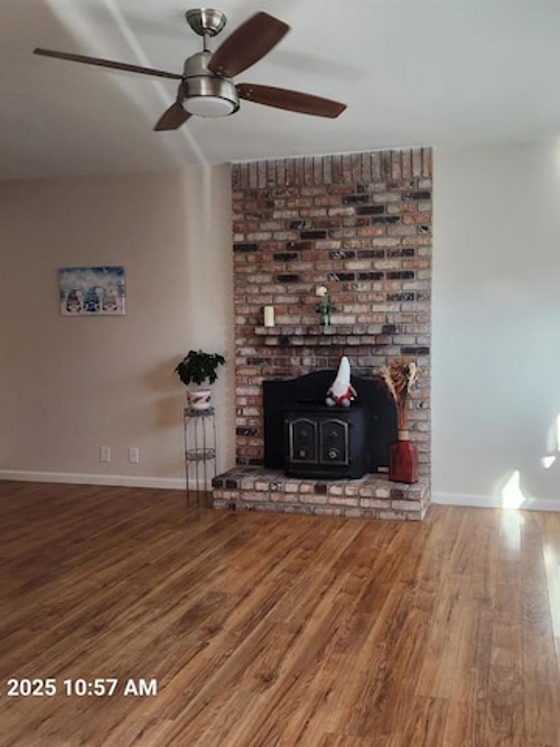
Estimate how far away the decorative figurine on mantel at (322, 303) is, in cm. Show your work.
Endpoints: (323, 284), (325, 326)
True size ~ 31.3 cm
Apparent size = sqrt((325 - 323)**2 + (326 - 284)**2) = 42 px
Focal length ~ 600 px
Depth = focal length * true size / apparent size = 600 * 31.3 / 42 = 447.1 cm
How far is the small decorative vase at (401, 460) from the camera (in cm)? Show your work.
Endpoints: (403, 430), (403, 483)
True size ~ 36.8 cm
Apparent size = 483 - 430 = 53 px
Depth = focal length * true size / apparent size = 600 * 36.8 / 53 = 416.6 cm
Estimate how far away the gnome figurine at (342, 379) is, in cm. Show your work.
Endpoints: (347, 356), (327, 406)
True size ~ 38.4 cm
Apparent size = sqrt((347 - 327)**2 + (406 - 356)**2) = 54 px
Depth = focal length * true size / apparent size = 600 * 38.4 / 54 = 426.7 cm
